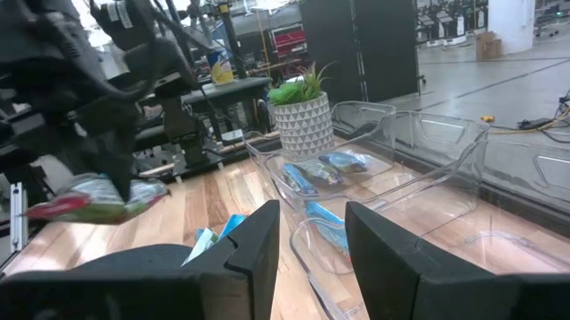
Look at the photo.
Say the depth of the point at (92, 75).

The estimated depth of the point at (92, 75) from the camera is 22.2 cm.

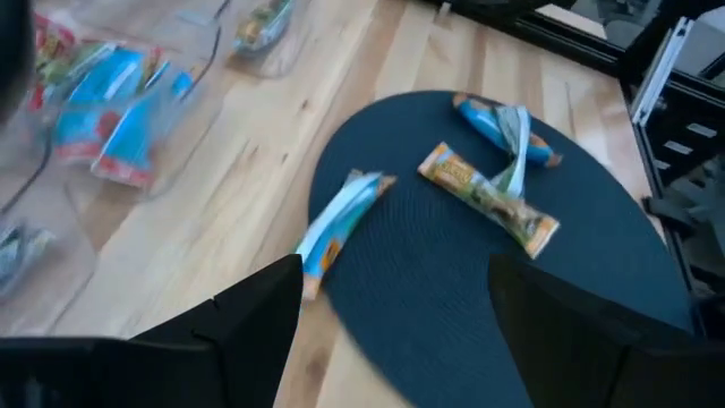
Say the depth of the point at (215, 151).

The estimated depth of the point at (215, 151) from the camera is 32.3 cm.

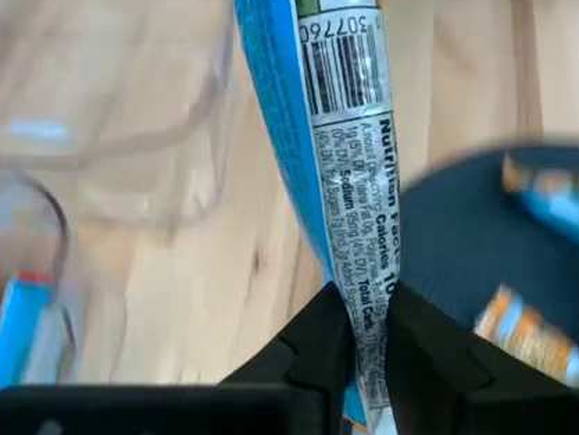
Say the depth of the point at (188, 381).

The estimated depth of the point at (188, 381) from the camera is 25.1 cm.

